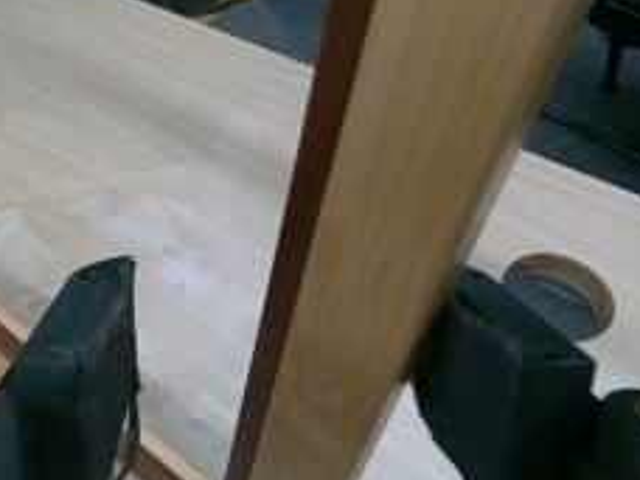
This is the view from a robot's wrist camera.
What's the camera's distance to the surface at x=604, y=99? 139.4 centimeters.
How far would I have to move to get from the surface at x=141, y=447 to the surface at x=304, y=475 in a straight line? 7.9 centimeters.
If you measured from the camera, would the surface at x=304, y=475 or the surface at x=574, y=442 be closer? The surface at x=574, y=442.
Okay, the surface at x=141, y=447 versus the surface at x=487, y=383: which one's closer to the camera? The surface at x=487, y=383.
